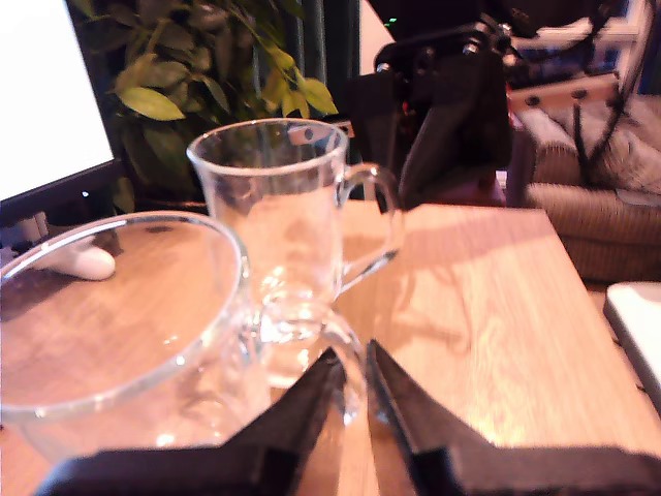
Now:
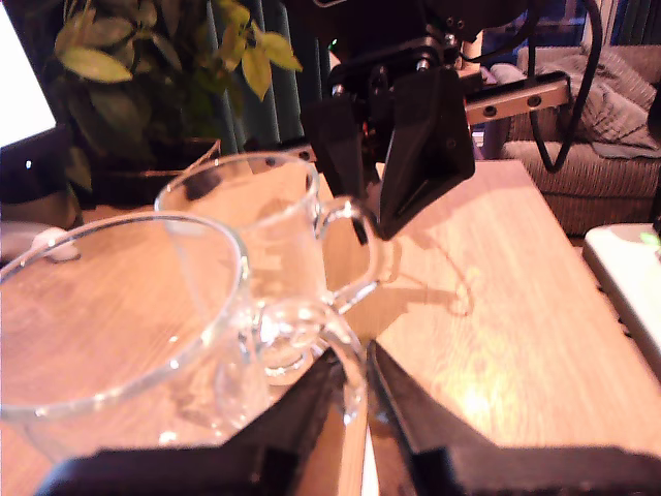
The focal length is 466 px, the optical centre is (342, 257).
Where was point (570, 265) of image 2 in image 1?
[590, 320]
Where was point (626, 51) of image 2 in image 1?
[653, 101]
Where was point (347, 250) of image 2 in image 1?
[373, 290]
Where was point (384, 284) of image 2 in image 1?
[408, 327]
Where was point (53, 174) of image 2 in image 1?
[103, 202]
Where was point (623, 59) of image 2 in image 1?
[650, 109]
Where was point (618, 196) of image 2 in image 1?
[640, 244]
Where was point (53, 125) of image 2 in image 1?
[110, 158]
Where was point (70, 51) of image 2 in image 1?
[130, 89]
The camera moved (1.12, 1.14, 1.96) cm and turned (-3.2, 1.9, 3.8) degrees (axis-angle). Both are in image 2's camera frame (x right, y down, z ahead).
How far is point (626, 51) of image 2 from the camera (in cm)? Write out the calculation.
Same point in image 1: (653, 101)
Lens distortion: small
With the camera's turn undone = (653, 101) rotated by (3.2, -1.9, -3.8) degrees = (626, 55)
Shift in y = 55 - 51 = 4 px, too small to triangulate
Depth by eye ~ 272.7 cm
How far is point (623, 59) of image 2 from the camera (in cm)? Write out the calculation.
Same point in image 1: (650, 109)
Lens distortion: small
With the camera's turn undone = (650, 109) rotated by (3.2, -1.9, -3.8) degrees = (623, 63)
Shift in y = 63 - 59 = 4 px, too small to triangulate
Depth by eye ~ 273.6 cm
